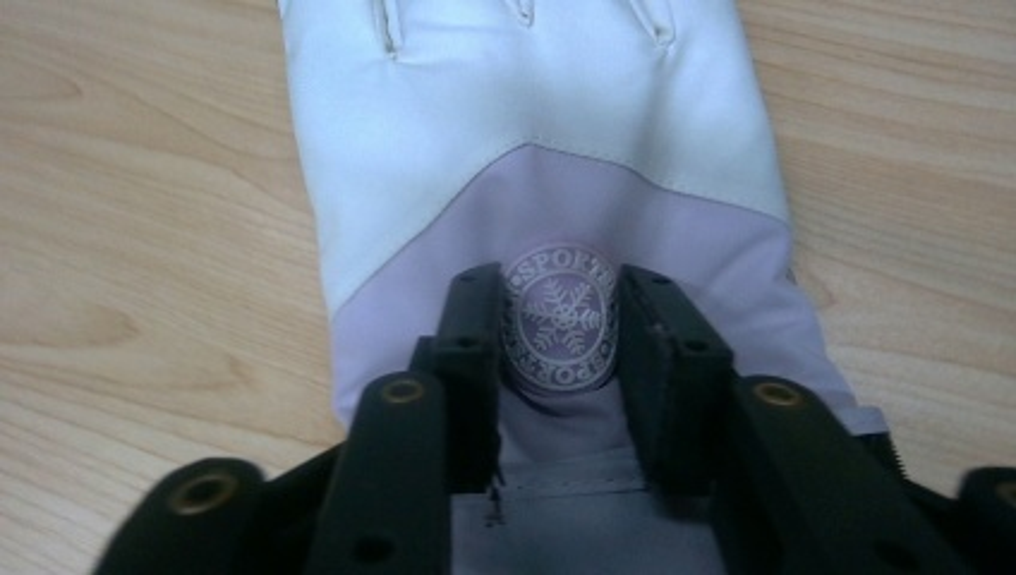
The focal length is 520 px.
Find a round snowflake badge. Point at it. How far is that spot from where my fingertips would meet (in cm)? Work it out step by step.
Where the fingertips would meet: at (548, 317), depth ≈ 11.2 cm
Round snowflake badge: at (559, 329), depth ≈ 9.8 cm
Ahead = object depth − fingertip depth = 9.8 − 11.2 = -1.4 cm
Right of the fingertips ≈ 0.1 cm
Down from the fingertips ≈ 0.1 cm
Distance = √(ahead² + right² + down²) = √((-1.4)² + 0.1² + 0.1²) = 1.4 cm
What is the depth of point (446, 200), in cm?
10.4
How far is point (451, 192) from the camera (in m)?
0.10
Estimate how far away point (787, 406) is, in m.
0.07
